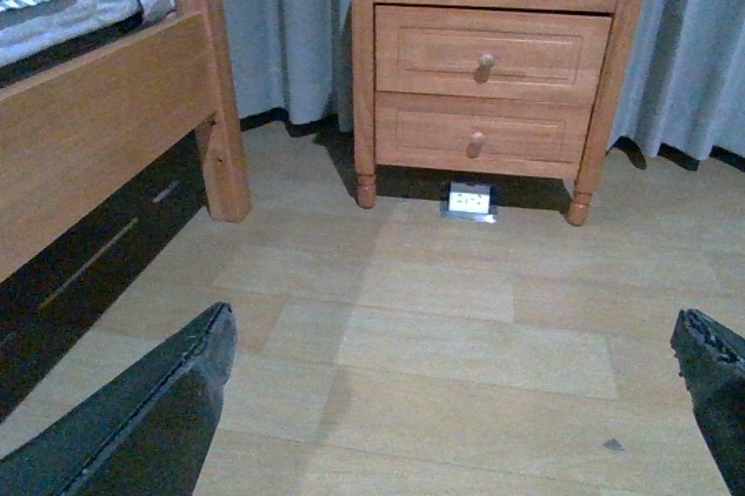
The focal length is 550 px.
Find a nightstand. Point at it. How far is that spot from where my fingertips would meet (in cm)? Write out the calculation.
Where the fingertips would meet: at (450, 327), depth: about 10.2 cm
Nightstand: at (493, 39), depth: about 86.9 cm
Ahead = object depth - fingertip depth = 86.9 - 10.2 = 76.7 cm
Right of the fingertips: about 13.5 cm
Down from the fingertips: about -29.4 cm
Distance = sqrt(ahead^2 + right^2 + down^2) = sqrt(76.7^2 + 13.5^2 + (-29.4)^2) = 83.2 cm
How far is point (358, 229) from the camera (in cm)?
104.5
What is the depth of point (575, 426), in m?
0.668
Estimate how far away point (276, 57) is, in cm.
121.6
